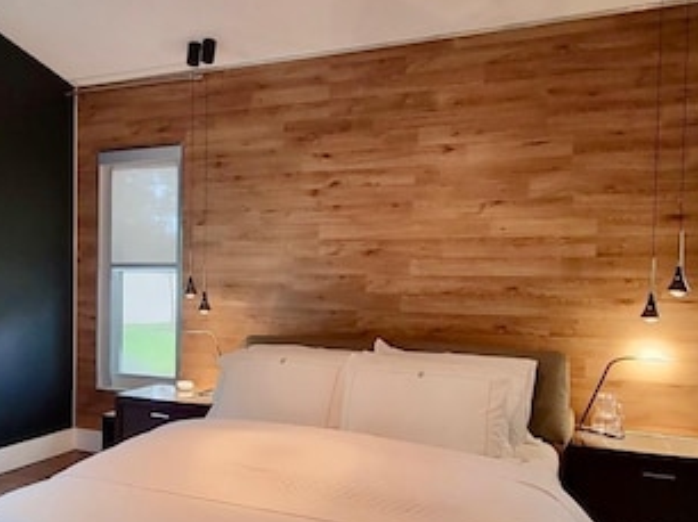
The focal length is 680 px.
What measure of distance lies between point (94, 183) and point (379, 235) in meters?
2.12

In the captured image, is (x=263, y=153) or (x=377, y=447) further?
(x=263, y=153)

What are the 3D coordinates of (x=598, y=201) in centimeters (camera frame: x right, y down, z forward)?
(123, -29, 378)

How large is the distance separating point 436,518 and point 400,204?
237 cm

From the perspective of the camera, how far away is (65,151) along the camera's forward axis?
15.2 feet

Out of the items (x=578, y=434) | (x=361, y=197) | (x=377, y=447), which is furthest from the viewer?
(x=361, y=197)

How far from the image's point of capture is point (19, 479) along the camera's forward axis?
12.9 ft

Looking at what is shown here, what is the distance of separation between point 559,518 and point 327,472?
2.42 ft

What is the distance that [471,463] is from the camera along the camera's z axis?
8.41ft

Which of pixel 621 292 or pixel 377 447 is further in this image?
pixel 621 292

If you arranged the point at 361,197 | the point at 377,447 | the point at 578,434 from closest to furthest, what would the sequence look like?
the point at 377,447 < the point at 578,434 < the point at 361,197

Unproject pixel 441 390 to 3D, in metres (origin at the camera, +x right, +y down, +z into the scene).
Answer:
(0.38, 0.58, 3.08)

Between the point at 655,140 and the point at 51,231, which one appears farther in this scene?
the point at 51,231

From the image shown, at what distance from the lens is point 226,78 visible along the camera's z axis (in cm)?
439

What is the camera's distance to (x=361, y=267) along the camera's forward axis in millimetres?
4134

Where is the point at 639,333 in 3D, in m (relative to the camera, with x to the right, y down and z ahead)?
(1.41, 0.38, 3.72)

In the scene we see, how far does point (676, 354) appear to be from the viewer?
3.67 meters

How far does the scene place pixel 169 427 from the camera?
2.91 metres

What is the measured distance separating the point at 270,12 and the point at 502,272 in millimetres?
1909

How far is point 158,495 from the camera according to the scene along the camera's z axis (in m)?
1.99

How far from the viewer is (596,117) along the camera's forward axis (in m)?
3.79

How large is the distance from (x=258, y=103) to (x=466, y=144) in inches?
51.4

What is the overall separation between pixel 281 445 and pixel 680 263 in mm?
2233
